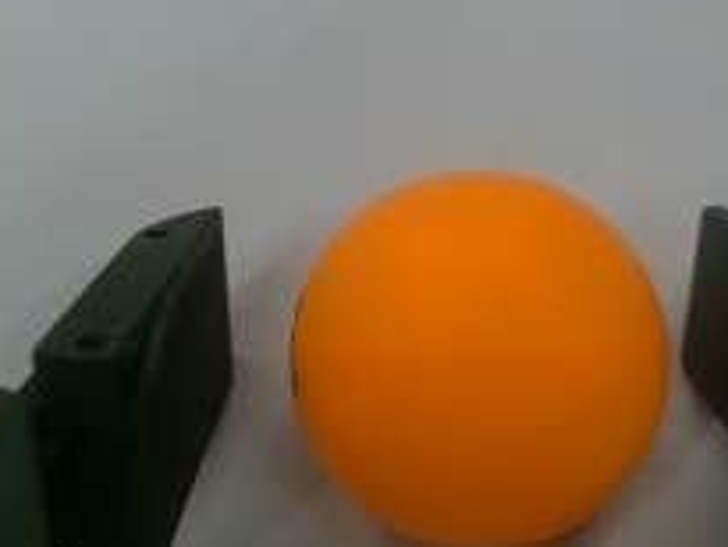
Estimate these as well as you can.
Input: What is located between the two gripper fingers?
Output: An orange ball is between the two gripper fingers.
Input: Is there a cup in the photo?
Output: No, there is no cup.
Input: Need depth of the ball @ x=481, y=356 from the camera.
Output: 7.0 centimetres, roughly.
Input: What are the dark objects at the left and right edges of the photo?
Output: They are the fingers of the gripper.
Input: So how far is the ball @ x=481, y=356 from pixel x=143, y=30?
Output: It comes to 9.7 centimetres.
